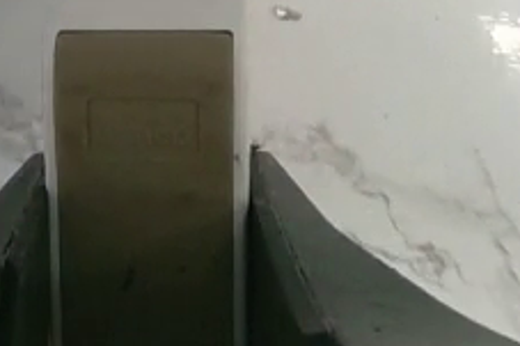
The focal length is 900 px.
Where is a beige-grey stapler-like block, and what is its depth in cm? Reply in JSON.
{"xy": [147, 154], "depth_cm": 11.7}
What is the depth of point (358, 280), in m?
0.092
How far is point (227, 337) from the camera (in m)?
0.119
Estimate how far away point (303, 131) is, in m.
0.202
